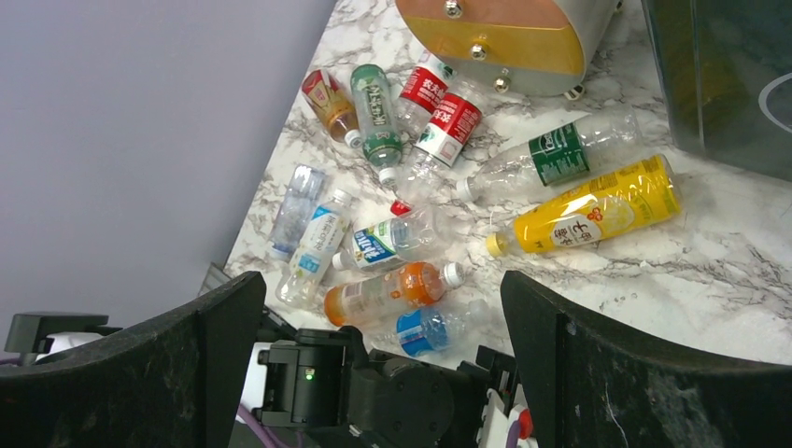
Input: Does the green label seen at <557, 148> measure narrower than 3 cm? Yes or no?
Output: No.
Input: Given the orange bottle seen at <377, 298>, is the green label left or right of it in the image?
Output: Right.
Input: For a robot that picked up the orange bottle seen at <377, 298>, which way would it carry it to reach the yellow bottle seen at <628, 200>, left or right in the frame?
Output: Right.
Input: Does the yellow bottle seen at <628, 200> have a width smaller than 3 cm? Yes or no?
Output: No.
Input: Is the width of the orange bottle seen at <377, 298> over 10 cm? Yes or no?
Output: No.
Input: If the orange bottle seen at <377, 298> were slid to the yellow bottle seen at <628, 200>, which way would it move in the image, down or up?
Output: Up.
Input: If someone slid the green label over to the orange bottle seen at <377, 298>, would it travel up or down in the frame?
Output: Down.
